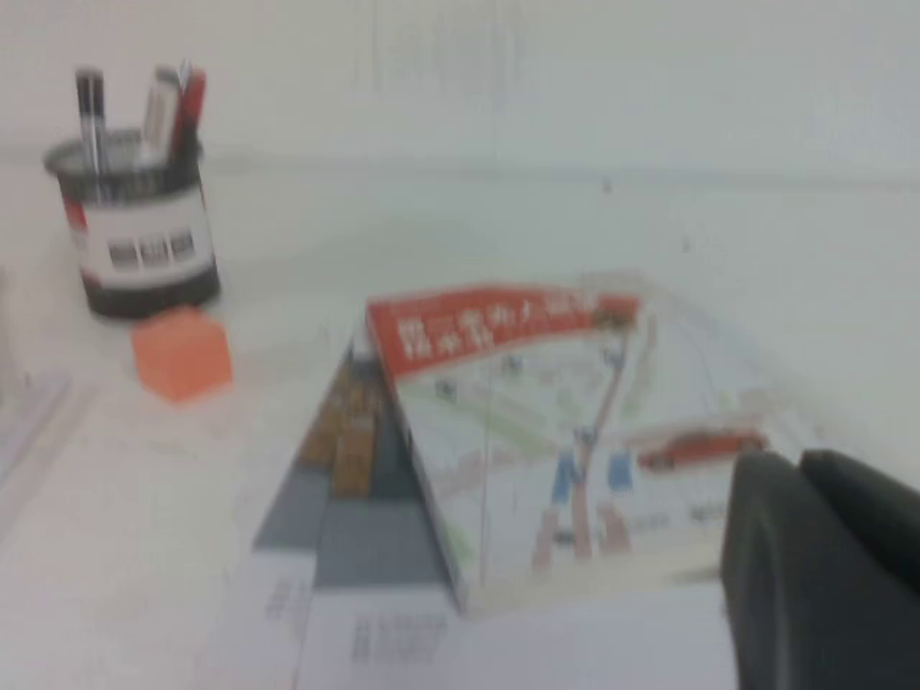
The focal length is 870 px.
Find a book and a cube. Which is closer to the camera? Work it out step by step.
Book: at (582, 413), depth: about 40.3 cm
Cube: at (180, 345), depth: about 44.4 cm
Depths: 40.3 < 44.4
Closer to the camera: book
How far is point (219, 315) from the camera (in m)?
0.550
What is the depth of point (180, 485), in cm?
39.5
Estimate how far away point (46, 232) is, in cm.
68.5
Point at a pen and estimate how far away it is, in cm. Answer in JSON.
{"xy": [91, 99], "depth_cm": 52.9}
